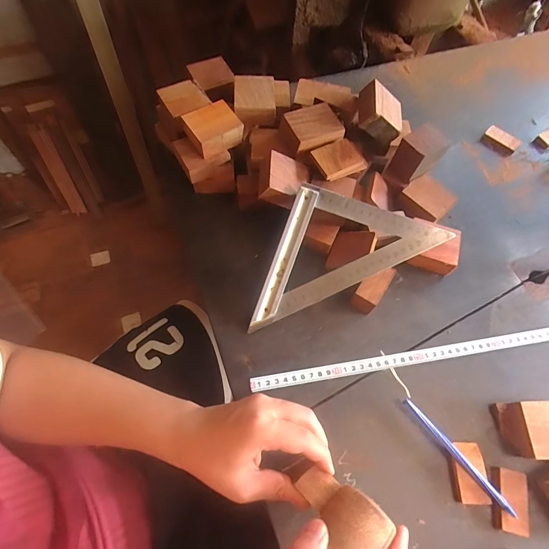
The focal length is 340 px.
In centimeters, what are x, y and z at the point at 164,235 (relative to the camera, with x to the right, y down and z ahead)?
(-46.4, -16.5, 143.7)

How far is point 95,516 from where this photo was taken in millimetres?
353

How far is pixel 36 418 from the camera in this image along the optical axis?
13.16 inches

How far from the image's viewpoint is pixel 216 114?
447 mm

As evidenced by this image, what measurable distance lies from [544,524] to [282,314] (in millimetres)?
334

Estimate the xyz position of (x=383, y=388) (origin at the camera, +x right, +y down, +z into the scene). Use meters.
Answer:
(0.123, 0.130, 0.386)

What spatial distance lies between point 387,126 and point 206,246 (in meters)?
1.09

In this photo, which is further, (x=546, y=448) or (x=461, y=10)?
(x=461, y=10)

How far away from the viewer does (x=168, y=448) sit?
29.9cm

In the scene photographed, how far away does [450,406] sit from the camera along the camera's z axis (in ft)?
1.25

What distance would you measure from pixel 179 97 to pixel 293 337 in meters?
0.35

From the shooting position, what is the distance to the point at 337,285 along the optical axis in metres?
0.40

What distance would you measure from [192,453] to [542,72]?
0.87 m

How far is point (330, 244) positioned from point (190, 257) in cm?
106.6

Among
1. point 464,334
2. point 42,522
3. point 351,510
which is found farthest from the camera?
point 464,334

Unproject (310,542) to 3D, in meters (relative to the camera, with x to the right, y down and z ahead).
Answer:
(0.025, 0.190, 0.241)

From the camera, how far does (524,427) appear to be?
13.83 inches

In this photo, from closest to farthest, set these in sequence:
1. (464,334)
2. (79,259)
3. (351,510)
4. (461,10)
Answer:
1. (351,510)
2. (464,334)
3. (461,10)
4. (79,259)

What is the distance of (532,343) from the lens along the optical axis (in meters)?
0.41

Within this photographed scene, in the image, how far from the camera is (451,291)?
1.455ft

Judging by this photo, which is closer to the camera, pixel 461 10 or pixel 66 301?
pixel 461 10

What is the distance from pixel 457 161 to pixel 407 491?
460mm
